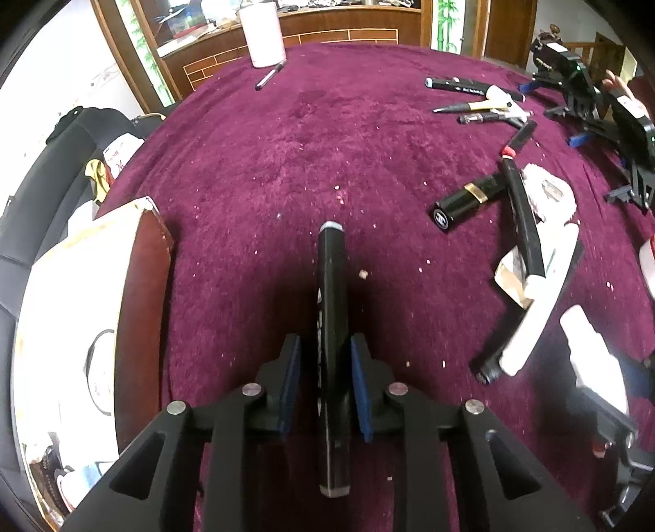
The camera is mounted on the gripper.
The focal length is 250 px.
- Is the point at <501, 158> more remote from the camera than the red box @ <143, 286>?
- Yes
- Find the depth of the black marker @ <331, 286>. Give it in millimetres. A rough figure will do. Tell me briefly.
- 125 mm, roughly.
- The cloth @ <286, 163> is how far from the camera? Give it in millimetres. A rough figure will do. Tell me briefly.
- Around 193 mm.
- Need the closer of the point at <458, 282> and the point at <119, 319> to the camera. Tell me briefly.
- Looks like the point at <119, 319>.
